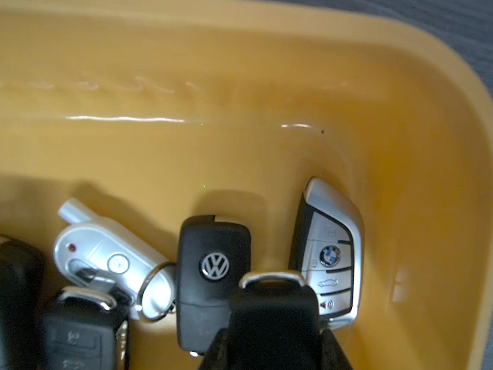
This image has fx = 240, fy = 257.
Is the black car key near x=83, y=318 on the right-hand or left-hand side of the key fob near x=329, y=228 in this picture?
left

On screen, must the key fob near x=329, y=228 move down or up to reach the black car key near x=83, y=318?
down

